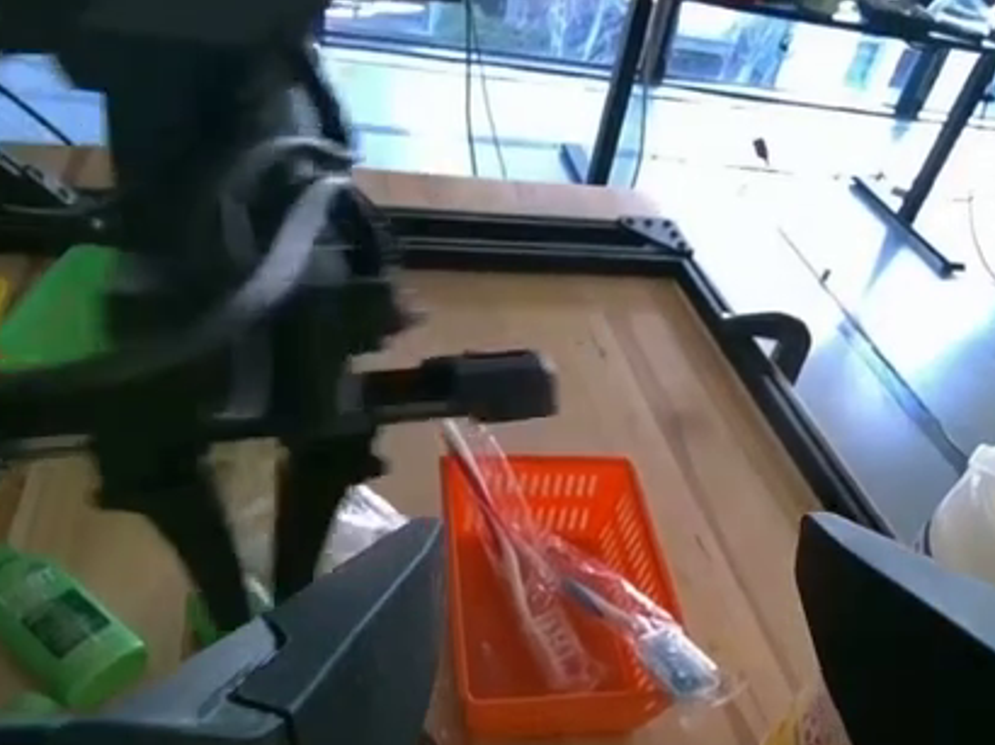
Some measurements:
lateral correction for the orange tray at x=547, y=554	Left
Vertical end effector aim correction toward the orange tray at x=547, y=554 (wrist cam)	Down
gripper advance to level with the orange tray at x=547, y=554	269mm
